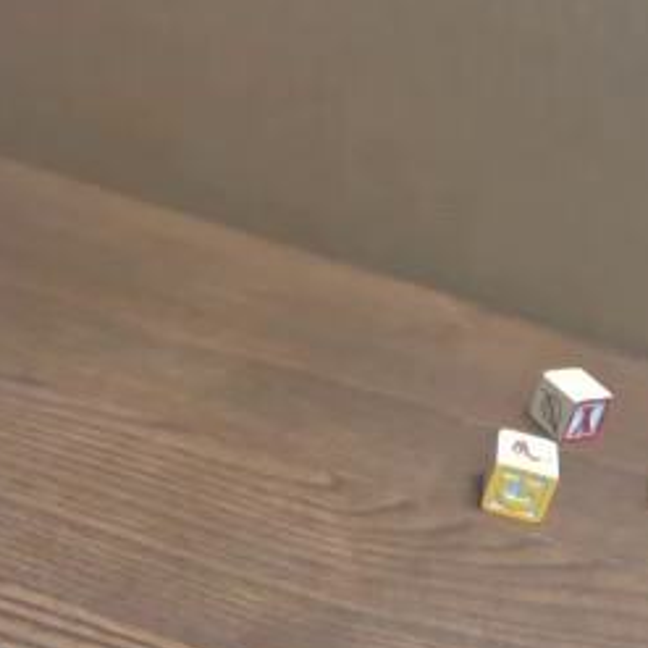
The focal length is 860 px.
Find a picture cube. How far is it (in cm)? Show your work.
Location: (526, 455)
Edge pixels: (513, 518), (533, 436)
Size in pixels = sqrt((533 - 513)**2 + (518 - 436)**2) = 84 px
Real size ~ 4.0 cm
Depth = focal length * real size / size in pixels = 860 * 4.0 / 84 = 41.0 cm
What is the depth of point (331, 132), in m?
0.60
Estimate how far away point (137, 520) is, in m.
0.35
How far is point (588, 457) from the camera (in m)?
0.48
